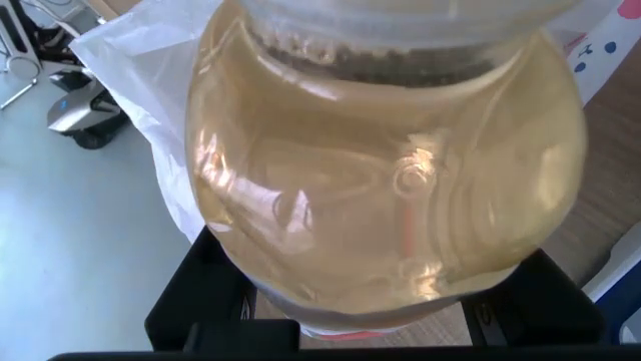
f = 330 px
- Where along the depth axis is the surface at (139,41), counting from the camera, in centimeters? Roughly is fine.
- Depth: 19 centimeters.
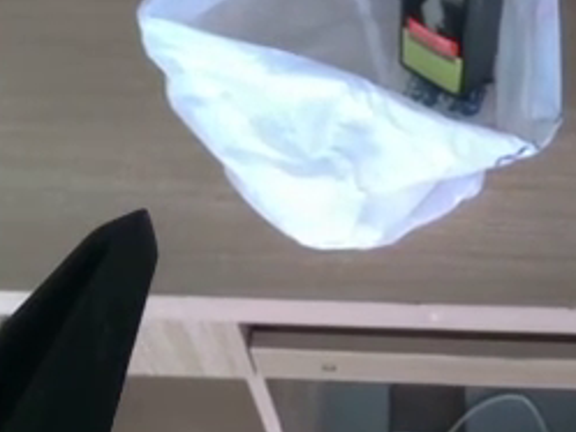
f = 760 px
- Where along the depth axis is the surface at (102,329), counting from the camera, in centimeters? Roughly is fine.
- Depth: 11 centimeters.
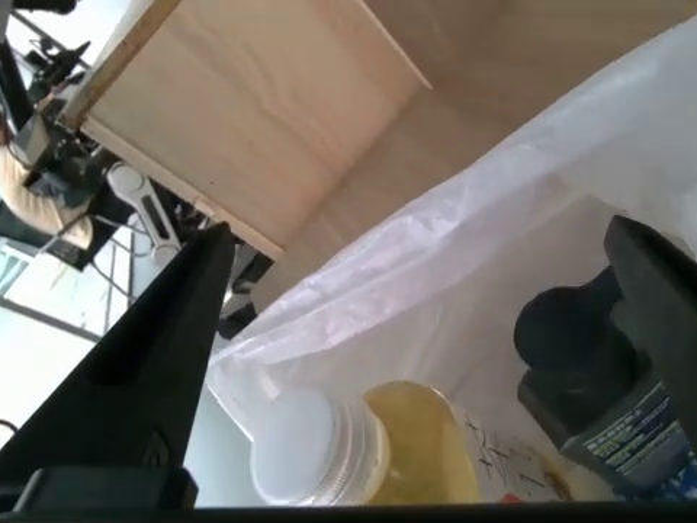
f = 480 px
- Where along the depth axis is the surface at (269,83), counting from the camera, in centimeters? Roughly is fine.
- Depth: 50 centimeters.
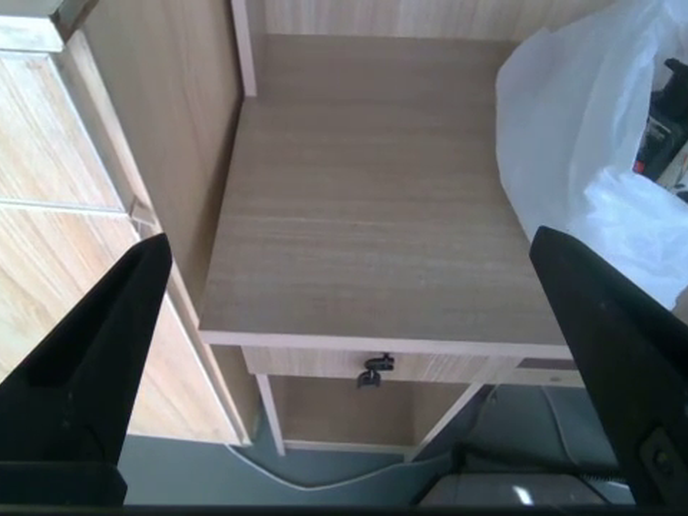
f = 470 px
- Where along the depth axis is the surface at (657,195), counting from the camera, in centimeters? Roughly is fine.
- Depth: 36 centimeters.
